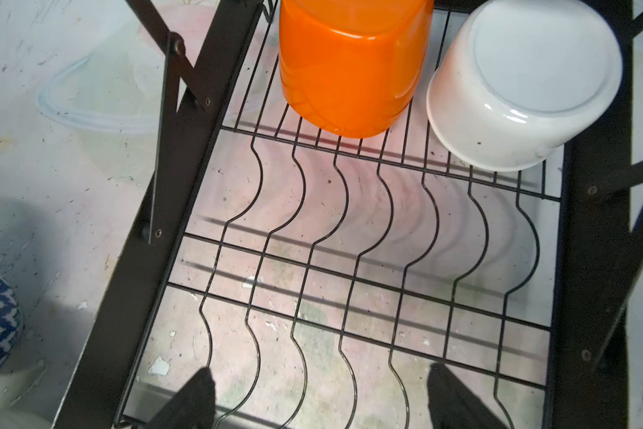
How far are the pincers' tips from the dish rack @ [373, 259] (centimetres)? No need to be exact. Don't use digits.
thirteen centimetres
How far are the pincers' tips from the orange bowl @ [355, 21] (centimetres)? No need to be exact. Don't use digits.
seventeen centimetres
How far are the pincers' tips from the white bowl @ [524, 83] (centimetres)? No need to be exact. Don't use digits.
twenty centimetres
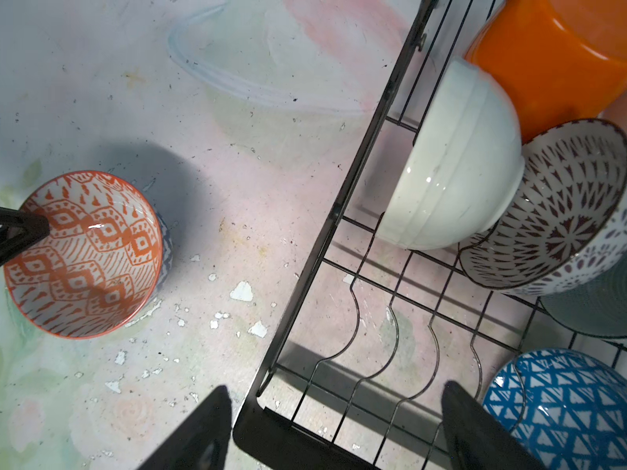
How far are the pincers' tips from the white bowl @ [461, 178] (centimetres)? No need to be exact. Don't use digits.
twelve centimetres
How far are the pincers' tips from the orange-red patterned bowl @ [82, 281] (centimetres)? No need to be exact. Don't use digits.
twenty-five centimetres
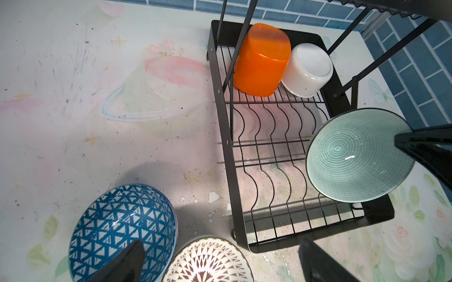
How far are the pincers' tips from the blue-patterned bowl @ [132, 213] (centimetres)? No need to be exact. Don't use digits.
nineteen centimetres
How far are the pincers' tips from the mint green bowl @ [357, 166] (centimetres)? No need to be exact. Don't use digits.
twenty-three centimetres
